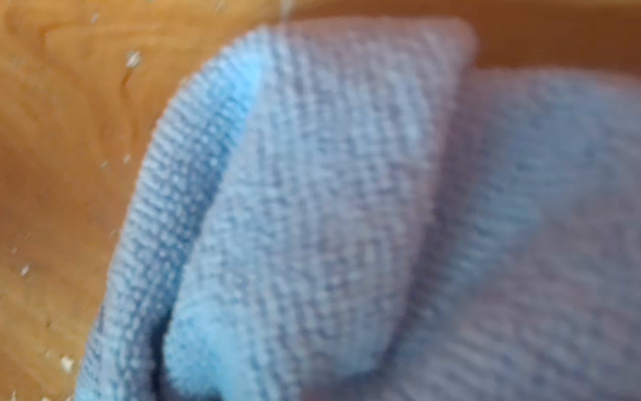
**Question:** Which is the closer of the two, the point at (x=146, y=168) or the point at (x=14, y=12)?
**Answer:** That would be the point at (x=146, y=168).

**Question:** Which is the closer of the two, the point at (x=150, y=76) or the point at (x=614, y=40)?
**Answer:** That would be the point at (x=614, y=40).

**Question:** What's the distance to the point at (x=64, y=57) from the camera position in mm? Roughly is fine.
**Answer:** 136 millimetres or so.

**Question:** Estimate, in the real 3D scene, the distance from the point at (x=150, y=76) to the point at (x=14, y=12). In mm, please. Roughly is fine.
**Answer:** I get 67 millimetres.

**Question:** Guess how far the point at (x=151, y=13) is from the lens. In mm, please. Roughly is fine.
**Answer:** Approximately 126 millimetres.

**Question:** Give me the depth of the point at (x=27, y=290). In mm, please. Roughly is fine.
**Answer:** Looks like 140 millimetres.

